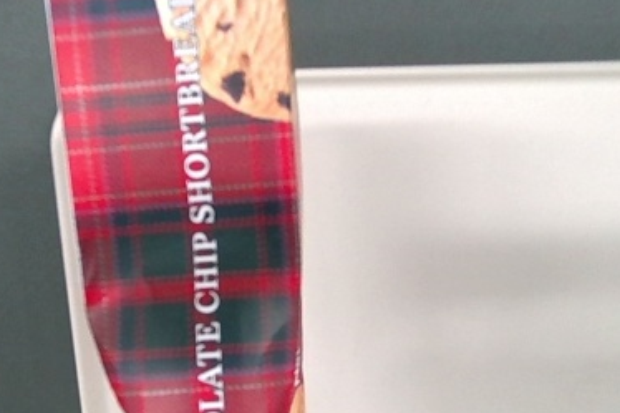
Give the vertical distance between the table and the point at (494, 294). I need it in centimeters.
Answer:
0.0
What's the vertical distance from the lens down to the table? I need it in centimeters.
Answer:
32.4
